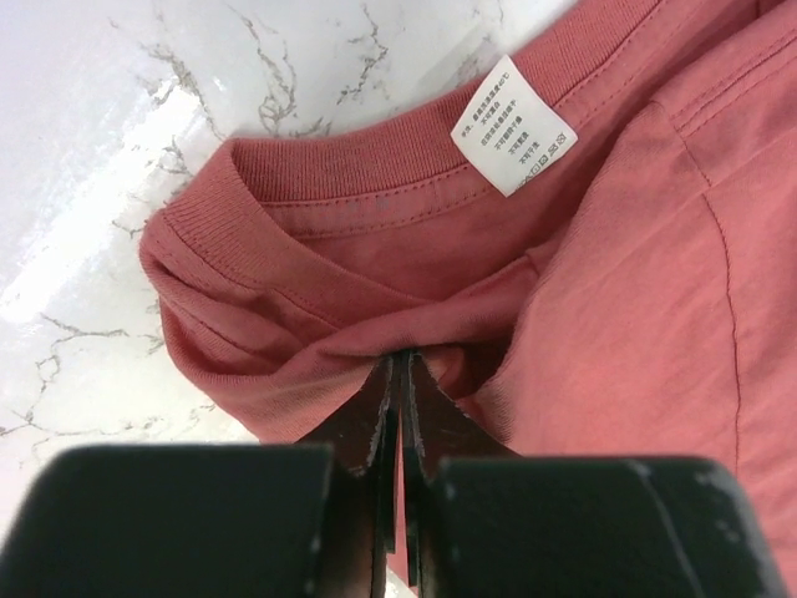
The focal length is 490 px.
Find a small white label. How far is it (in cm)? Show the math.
Location: (507, 131)
Endpoints: (476, 93), (542, 170)
Apparent size = √((542 − 476)² + (170 − 93)²) = 101 px
Real size ≈ 2.9 cm
Depth = focal length × real size ÷ apparent size = 490 × 2.9 ÷ 101 = 14.1 cm
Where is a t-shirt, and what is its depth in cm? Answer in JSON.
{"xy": [604, 310], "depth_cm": 16.3}
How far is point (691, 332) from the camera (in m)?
0.185
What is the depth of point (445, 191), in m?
0.138
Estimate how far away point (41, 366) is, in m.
0.130
